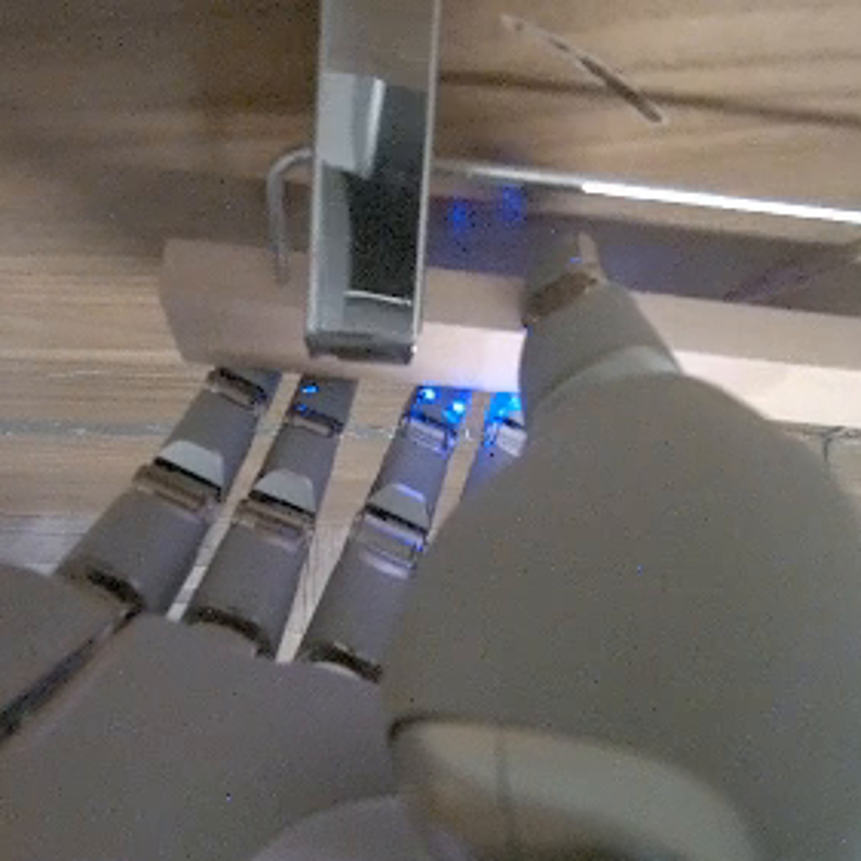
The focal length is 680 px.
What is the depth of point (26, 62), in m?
0.120
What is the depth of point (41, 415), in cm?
31.8
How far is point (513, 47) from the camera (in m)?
0.112
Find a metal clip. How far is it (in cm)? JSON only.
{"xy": [378, 151], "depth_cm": 9.5}
